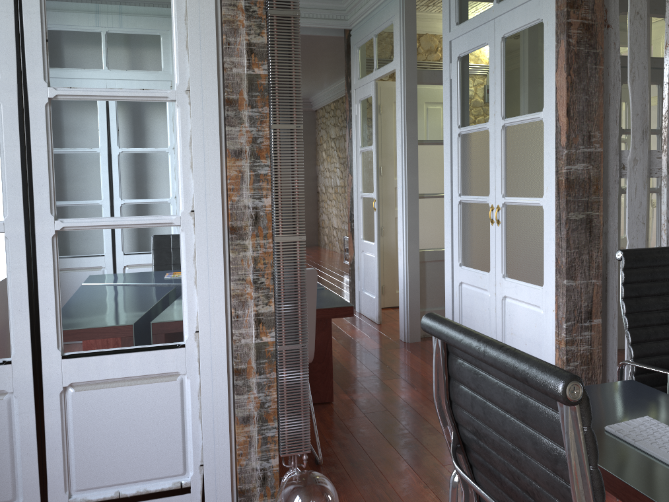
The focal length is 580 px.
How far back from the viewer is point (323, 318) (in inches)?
117

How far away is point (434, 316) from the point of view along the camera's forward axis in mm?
1129

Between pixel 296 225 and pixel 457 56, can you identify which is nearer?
pixel 296 225

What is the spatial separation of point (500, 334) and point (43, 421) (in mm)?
2367

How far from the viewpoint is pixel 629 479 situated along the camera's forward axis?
1084 millimetres

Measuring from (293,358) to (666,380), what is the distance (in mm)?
1299

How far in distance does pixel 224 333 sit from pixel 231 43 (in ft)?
3.34

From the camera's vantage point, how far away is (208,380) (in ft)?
6.90

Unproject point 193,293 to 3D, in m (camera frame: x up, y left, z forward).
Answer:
(-0.15, 0.49, 2.07)

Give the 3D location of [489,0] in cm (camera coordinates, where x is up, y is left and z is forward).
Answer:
(143, -89, 327)

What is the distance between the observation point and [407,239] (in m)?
4.62

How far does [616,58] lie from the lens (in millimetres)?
2372

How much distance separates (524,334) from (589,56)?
4.92 ft

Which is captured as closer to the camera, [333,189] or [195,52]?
[195,52]

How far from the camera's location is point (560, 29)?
2281 mm

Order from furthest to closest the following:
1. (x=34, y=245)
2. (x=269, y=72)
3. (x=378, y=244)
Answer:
(x=378, y=244)
(x=269, y=72)
(x=34, y=245)

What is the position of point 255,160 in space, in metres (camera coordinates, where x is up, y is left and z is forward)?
(0.32, 0.28, 2.06)

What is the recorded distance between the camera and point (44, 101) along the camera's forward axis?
73.5 inches

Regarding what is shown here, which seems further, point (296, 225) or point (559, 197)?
point (559, 197)

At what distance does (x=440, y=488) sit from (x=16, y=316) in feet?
5.82

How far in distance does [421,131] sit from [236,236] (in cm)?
295

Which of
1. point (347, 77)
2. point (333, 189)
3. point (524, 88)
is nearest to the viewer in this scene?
point (524, 88)

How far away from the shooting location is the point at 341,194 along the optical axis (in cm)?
1047
